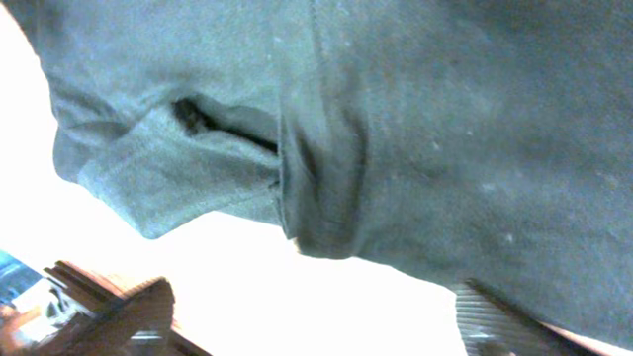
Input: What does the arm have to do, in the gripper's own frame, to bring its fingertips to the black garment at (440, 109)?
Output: Shift 5.7 cm to the right, 3.9 cm up and 7.2 cm forward.
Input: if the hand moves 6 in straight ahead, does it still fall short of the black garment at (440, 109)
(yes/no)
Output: no
